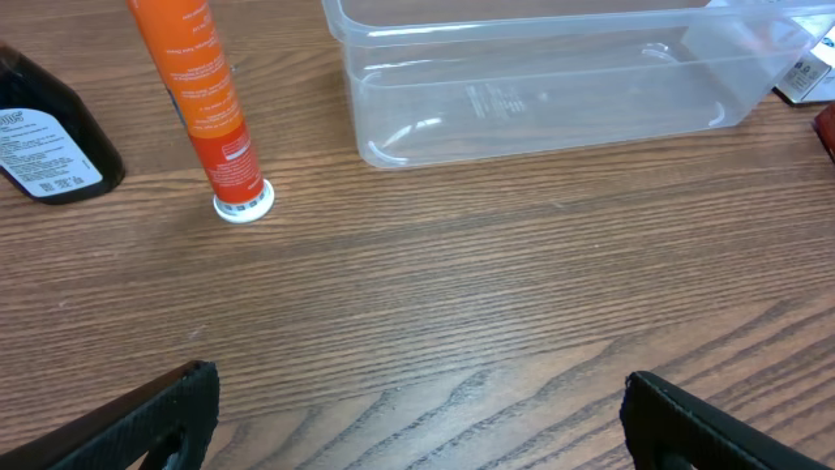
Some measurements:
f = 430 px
Is it wrong to say the small dark bottle seen at column 61, row 165 isn't to the right of the white cap seen at column 244, row 213? Answer: no
Does the orange tube miss out on being the less distant of it and the small dark bottle seen at column 61, row 165 from the lens? Answer: no
If you pan a magnifier downward starting at the photo's top edge, which of the orange tube or the small dark bottle seen at column 61, row 165 does it pass over first? Answer: the orange tube
From the camera's view, can you rule out the white cap seen at column 244, row 213 being to the left of the small dark bottle seen at column 61, row 165? Answer: yes
Suppose the image is mirrored top-to-bottom; is the small dark bottle seen at column 61, row 165 then positioned higher in it than the orange tube? Answer: yes
Does the white cap seen at column 244, row 213 fall short of being as far from the camera as the orange tube? Answer: no
